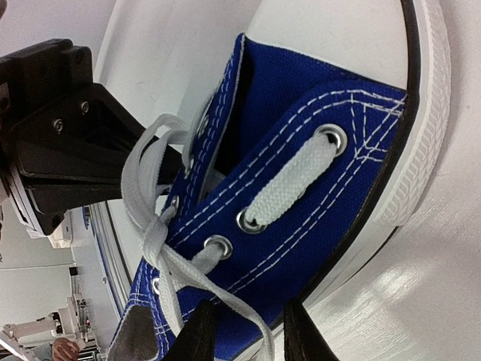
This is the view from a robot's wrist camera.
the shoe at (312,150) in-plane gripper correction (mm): right 14; up 60
